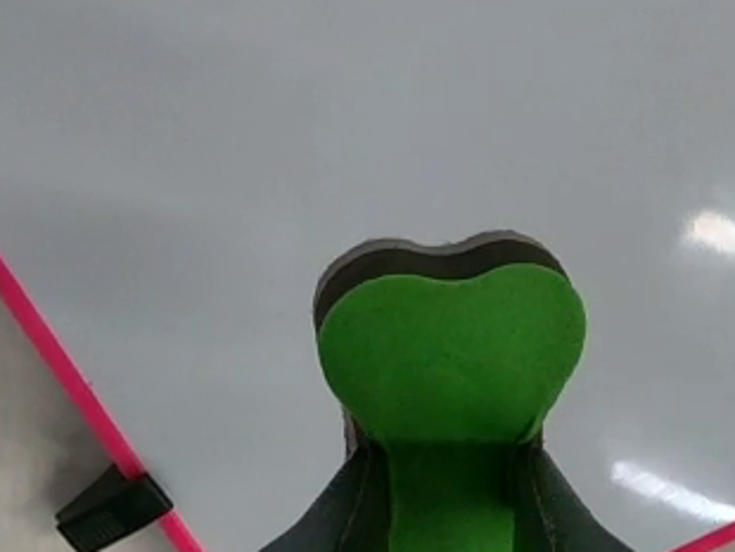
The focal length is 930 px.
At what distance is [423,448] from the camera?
135mm

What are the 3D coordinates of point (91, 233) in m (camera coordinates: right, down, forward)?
(-0.071, -0.011, 0.253)

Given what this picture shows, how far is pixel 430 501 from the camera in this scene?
0.456ft

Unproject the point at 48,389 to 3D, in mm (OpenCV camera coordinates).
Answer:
(-93, 34, 282)

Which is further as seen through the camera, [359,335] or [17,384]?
[17,384]

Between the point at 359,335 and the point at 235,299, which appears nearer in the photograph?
the point at 359,335

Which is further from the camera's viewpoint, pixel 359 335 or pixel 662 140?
pixel 662 140

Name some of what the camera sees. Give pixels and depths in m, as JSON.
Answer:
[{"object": "green eraser", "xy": [454, 347], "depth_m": 0.130}]

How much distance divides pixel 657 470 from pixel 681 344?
0.040 meters

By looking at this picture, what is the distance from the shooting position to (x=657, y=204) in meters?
0.245

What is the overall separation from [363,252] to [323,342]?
0.050ft

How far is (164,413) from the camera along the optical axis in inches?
10.45

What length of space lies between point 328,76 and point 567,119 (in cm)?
6.2

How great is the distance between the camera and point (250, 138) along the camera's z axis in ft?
0.806

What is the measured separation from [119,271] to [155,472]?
0.194ft

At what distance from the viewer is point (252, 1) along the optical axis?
237mm

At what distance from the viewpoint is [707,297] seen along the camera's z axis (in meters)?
0.252

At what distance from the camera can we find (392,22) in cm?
23.6
